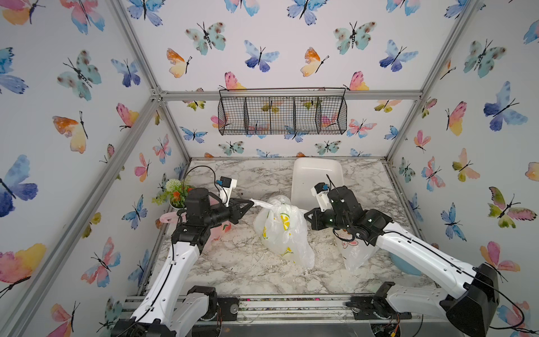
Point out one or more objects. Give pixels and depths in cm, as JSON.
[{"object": "potted flower plant", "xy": [175, 194], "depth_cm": 83.8}]
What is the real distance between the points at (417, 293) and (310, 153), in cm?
85.5
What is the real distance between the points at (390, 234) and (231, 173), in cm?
86.3
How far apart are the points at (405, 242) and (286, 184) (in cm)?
68.5
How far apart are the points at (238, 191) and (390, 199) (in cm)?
76.7
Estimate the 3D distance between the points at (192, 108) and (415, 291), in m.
1.110
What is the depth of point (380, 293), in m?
0.664
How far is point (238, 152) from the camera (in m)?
1.249
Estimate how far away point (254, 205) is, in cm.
74.2
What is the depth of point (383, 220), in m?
0.536
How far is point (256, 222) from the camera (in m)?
0.836
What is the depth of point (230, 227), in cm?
95.2
